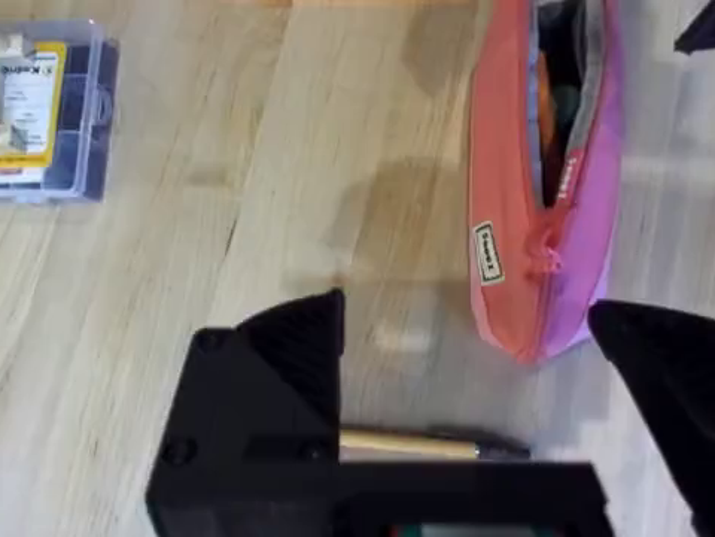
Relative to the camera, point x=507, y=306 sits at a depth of thirty-one centimetres.
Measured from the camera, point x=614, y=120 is thirty centimetres away.
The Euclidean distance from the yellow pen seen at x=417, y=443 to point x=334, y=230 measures fifteen centimetres.
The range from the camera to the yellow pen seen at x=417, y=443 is thirty-five centimetres.
